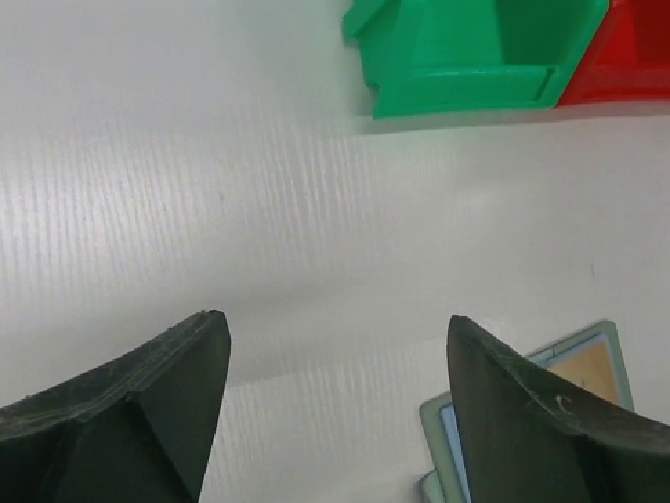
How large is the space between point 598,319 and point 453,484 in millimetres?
154

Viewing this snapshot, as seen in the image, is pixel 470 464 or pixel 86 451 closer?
pixel 86 451

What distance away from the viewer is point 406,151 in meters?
0.324

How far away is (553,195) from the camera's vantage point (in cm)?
36.1

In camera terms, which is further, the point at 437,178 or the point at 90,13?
the point at 437,178

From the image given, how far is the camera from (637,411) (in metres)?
0.379

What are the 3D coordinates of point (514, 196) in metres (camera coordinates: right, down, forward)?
(0.117, -0.036, 0.350)

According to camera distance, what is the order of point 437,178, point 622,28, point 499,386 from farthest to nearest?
1. point 622,28
2. point 437,178
3. point 499,386

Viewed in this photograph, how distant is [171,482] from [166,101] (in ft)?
0.718

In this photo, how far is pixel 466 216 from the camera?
33.7 cm

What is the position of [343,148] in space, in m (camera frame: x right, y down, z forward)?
(0.005, -0.059, 0.311)

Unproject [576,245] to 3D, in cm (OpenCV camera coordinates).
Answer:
(16.7, -0.4, 36.6)

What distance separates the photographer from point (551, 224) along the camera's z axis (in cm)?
35.9

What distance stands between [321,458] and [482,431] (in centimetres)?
21.3

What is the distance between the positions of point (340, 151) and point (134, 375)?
0.231 meters

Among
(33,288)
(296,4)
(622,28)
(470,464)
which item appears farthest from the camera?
(622,28)

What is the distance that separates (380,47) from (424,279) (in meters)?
0.134

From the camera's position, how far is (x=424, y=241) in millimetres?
326

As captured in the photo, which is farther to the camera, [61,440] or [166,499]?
[166,499]

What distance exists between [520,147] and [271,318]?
197 mm

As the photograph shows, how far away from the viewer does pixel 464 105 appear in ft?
1.024

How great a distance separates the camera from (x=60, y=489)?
0.067 m

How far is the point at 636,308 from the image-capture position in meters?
0.383
